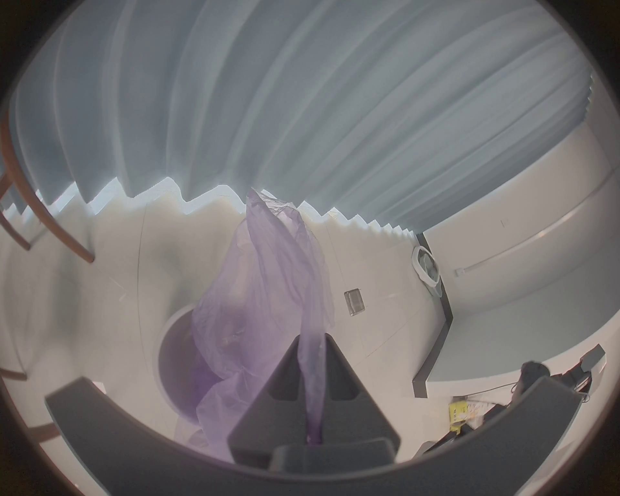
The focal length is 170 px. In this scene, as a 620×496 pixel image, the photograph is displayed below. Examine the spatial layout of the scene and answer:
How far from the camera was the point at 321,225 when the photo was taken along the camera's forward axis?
0.855 meters

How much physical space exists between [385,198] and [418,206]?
0.295m

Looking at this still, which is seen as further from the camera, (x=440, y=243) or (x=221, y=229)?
(x=440, y=243)

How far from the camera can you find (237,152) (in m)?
0.419

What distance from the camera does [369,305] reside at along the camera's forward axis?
0.810 metres

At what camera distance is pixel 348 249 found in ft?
2.938

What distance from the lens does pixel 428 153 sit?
21.89 inches

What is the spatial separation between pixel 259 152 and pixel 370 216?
0.748m

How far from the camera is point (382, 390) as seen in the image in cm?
62.3

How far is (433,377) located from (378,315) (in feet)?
1.961

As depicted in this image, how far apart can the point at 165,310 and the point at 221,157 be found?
460 millimetres

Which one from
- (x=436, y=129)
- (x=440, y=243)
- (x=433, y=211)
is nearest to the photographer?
(x=436, y=129)

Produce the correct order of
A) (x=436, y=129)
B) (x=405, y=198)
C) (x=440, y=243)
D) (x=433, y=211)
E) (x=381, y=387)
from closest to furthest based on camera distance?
1. (x=436, y=129)
2. (x=381, y=387)
3. (x=405, y=198)
4. (x=433, y=211)
5. (x=440, y=243)

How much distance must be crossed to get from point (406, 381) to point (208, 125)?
139.2cm

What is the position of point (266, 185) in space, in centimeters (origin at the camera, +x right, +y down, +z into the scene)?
(-16.5, -23.6, 59.7)

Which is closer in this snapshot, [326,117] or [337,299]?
[326,117]

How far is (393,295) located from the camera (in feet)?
3.117

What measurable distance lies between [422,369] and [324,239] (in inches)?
43.11

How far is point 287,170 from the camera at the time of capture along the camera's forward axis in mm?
547

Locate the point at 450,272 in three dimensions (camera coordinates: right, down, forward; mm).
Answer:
(1405, 235, 1371)

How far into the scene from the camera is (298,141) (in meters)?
0.458

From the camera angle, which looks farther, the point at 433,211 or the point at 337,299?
the point at 433,211

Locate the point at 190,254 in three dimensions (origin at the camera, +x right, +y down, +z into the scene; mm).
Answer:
(-366, 18, 445)
